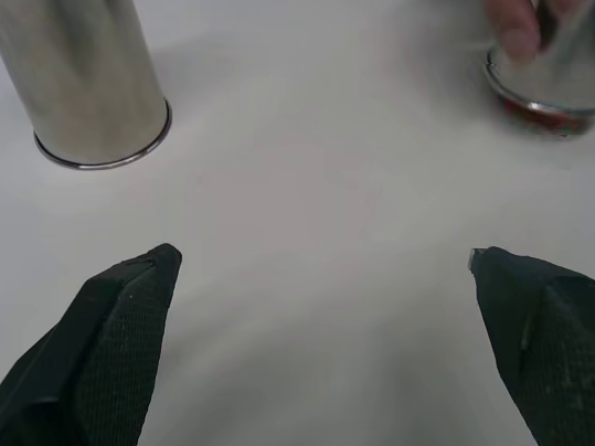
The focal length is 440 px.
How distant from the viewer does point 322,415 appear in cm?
12.7

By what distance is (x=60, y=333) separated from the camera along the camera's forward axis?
0.06 meters

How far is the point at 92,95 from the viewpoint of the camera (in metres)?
0.17

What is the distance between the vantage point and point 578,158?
0.21 m

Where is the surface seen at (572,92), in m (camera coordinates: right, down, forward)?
(0.124, -0.059, 0.197)

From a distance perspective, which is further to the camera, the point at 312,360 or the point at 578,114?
the point at 578,114

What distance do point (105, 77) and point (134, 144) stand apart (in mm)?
33

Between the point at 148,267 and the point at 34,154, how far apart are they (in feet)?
0.49

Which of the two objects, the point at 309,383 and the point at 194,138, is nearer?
the point at 309,383

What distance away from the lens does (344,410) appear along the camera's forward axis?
5.06 inches

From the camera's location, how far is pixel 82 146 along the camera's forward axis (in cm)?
18.7

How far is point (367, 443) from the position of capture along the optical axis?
0.12 m

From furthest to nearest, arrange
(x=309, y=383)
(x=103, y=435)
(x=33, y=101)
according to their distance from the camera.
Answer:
(x=33, y=101) → (x=309, y=383) → (x=103, y=435)

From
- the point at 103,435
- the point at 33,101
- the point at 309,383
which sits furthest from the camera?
the point at 33,101

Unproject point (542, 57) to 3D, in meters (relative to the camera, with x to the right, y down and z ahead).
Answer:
(0.109, -0.074, 0.194)

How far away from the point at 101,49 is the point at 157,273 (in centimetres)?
11.7

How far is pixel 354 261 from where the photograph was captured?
164 mm

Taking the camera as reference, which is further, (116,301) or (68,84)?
(68,84)

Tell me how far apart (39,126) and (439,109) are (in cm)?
19.1

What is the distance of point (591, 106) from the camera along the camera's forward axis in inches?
7.91

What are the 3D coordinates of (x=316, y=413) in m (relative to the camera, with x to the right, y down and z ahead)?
(0.006, 0.056, 0.128)

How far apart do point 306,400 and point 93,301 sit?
0.08m

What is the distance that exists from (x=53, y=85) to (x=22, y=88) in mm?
17
